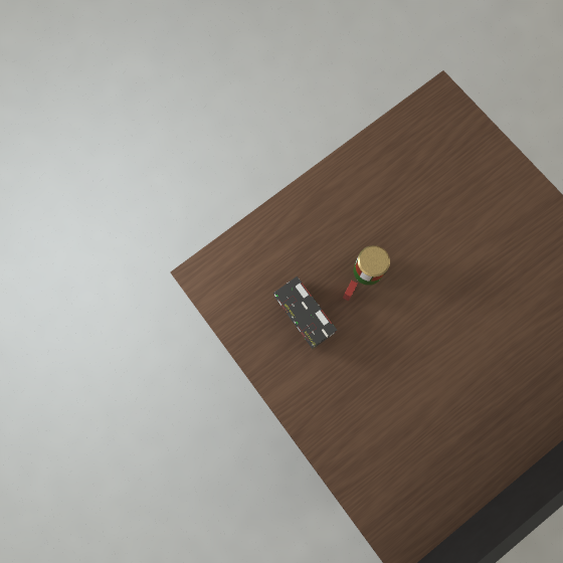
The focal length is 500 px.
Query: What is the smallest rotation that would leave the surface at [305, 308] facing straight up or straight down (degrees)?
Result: 0 degrees.
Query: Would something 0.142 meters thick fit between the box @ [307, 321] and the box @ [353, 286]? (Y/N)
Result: N.
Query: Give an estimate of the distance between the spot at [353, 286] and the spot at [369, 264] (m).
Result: 0.069 meters.
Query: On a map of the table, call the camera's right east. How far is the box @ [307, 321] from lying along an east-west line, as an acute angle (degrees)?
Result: 54 degrees.
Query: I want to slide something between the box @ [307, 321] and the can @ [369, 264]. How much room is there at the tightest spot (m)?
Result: 0.122 meters.
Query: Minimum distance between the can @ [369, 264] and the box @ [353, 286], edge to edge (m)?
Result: 0.018 meters.
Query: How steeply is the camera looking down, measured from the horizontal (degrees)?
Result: 78 degrees.
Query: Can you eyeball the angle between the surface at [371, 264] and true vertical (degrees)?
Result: 90 degrees.
